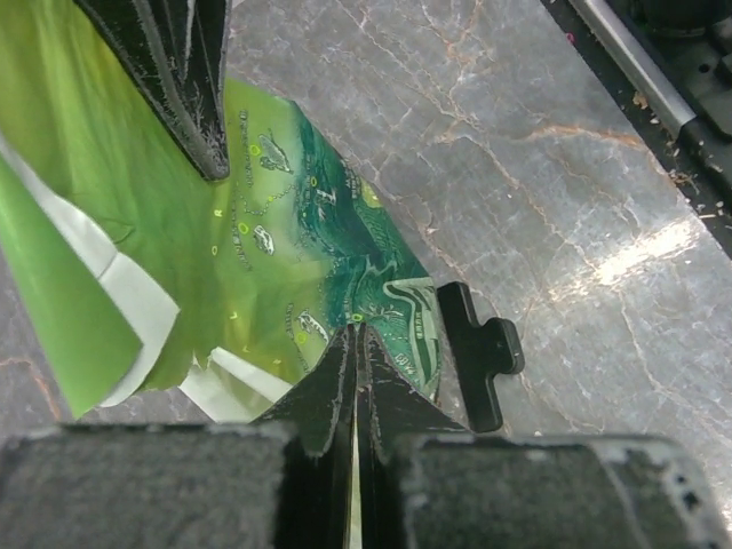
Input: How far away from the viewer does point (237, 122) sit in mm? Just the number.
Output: 213
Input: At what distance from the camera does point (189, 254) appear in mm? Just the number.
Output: 155
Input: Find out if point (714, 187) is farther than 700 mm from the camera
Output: no
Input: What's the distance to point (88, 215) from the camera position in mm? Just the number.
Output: 114
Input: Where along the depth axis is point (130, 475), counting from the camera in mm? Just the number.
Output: 32
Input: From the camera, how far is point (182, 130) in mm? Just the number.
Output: 163
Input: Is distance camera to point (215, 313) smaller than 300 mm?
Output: yes
